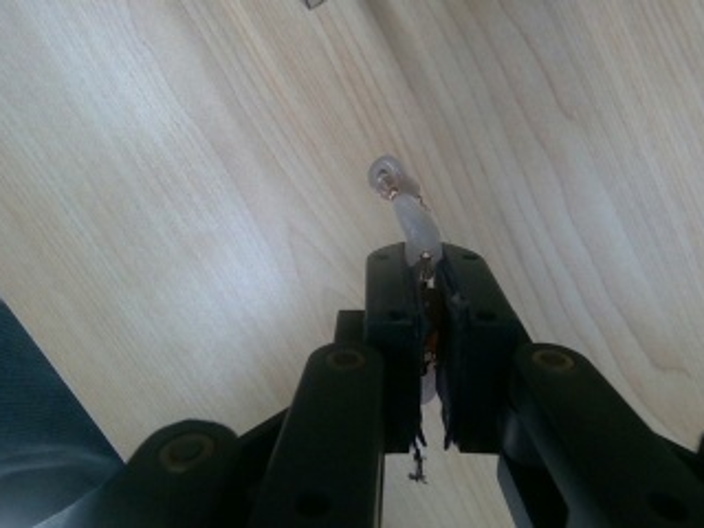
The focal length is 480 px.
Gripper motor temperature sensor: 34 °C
<question>Depth-wise, pixel <392, 293> or pixel <652, 124>: which comes first?</question>
<answer>pixel <392, 293></answer>
<question>What's the depth to the wooden table @ <181, 141> (centimeters)? A rough figure will do. Number only.</question>
<answer>20</answer>
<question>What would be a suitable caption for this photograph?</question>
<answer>Gripper holding a beaded, jewellery-like item</answer>
<question>What's the distance from my viewpoint to pixel <366, 119> (centimeters)? A rough figure will do. Number only.</question>
<answer>20</answer>
<question>Find the depth of pixel <157, 113>. [centimeters] A rough figure will do. Number only.</question>
<answer>20</answer>
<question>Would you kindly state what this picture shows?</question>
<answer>The picture shows the dark jaws of a gripper grasping a small item with translucent and metallic parts above a light wood-grain surface.</answer>
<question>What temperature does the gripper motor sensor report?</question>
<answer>The gripper motor temperature sensor reports 34 °C.</answer>
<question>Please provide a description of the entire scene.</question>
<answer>A black robotic gripper extends from the bottom of the view over a pale surface with a wood-grain pattern. Between its jaws is a slender object with translucent whitish pieces and copper-coloured metallic parts. A dark blue area is visible at the lower left, and light reflects off the surface on the left.</answer>
